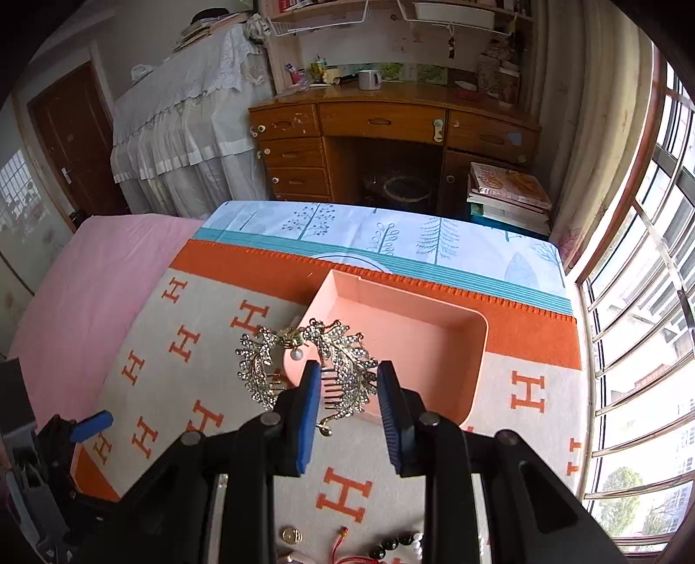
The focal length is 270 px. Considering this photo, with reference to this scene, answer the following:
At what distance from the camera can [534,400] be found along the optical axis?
0.222 m

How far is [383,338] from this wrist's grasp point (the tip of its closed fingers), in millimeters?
165

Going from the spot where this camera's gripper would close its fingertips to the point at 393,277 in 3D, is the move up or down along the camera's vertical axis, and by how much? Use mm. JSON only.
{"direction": "up", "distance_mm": 64}

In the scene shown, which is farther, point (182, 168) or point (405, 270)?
point (182, 168)

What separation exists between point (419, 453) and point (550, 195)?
36.51 inches

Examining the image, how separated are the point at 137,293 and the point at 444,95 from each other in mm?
1267

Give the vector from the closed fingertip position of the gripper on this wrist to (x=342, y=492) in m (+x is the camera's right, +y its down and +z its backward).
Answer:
(-0.006, 0.145, -0.071)

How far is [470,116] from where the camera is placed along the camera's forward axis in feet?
2.215

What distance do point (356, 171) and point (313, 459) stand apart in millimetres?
1341

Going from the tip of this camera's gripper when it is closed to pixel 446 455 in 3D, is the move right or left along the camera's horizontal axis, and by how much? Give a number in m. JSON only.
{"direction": "right", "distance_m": 0.025}

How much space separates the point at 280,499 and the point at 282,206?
464 mm

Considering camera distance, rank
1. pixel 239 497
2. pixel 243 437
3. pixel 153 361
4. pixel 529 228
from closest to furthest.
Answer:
pixel 239 497 → pixel 243 437 → pixel 153 361 → pixel 529 228

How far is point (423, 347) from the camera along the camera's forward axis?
278 millimetres

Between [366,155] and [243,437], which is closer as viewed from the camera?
[243,437]

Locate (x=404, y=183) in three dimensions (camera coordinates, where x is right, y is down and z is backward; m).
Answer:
(0.280, -0.579, -1.229)

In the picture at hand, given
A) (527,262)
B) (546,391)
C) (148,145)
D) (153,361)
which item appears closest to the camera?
(546,391)

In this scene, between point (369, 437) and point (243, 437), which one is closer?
point (243, 437)

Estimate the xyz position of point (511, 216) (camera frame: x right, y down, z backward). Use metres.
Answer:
(0.479, -0.242, -0.646)

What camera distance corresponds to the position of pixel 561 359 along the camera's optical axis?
0.241 m

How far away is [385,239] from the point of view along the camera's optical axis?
0.386 meters

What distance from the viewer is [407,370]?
0.870ft

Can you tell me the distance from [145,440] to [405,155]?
1.462m

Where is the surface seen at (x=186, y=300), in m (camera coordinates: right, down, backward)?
(-0.253, 0.003, -0.359)

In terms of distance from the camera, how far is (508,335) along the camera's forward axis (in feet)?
0.894

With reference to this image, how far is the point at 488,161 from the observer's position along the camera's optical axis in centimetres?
77.4

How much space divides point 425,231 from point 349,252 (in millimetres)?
122

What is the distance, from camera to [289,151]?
1053 millimetres
